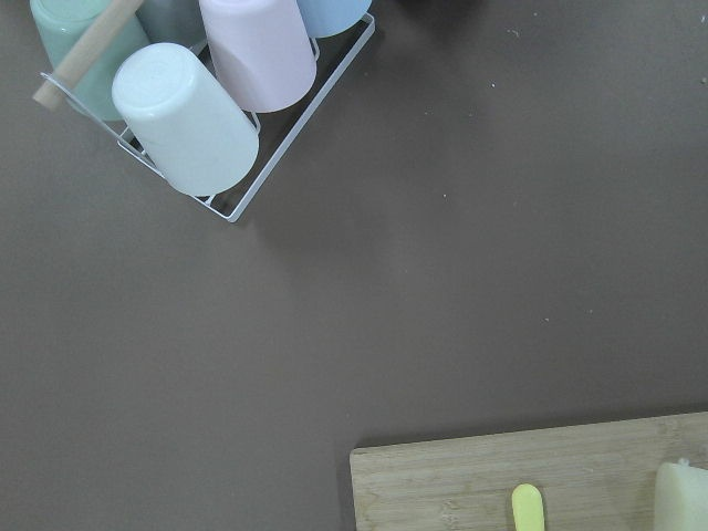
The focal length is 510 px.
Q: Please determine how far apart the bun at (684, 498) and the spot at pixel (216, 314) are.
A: 373 mm
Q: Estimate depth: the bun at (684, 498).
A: 342 mm
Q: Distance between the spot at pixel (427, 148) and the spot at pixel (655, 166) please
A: 194 mm
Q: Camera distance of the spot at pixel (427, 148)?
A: 456 mm
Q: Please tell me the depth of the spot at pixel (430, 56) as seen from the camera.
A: 471 mm
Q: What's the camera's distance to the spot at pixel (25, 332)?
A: 454 mm
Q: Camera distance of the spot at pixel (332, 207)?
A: 453 mm
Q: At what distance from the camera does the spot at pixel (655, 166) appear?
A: 438 mm
